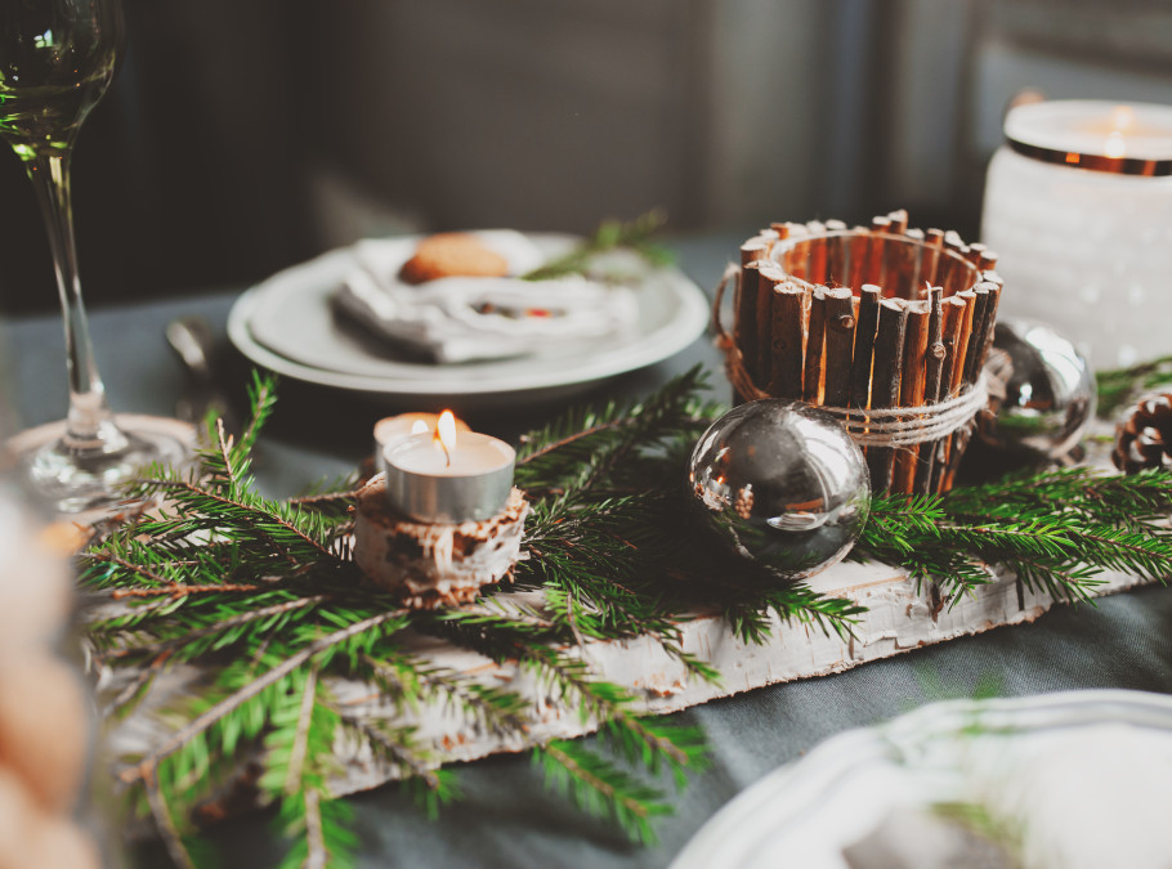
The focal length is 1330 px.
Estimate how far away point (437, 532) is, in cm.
41.8
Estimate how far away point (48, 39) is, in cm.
47.6
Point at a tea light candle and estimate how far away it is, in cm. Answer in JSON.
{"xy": [448, 474], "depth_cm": 41.5}
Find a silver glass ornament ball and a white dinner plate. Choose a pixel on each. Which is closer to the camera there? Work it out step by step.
Silver glass ornament ball: pixel (781, 485), depth ≈ 43.1 cm
White dinner plate: pixel (468, 381), depth ≈ 59.9 cm
Depths: 43.1 < 59.9
Closer to the camera: silver glass ornament ball
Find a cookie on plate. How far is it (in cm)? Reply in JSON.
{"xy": [452, 259], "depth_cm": 71.4}
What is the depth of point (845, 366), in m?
0.467
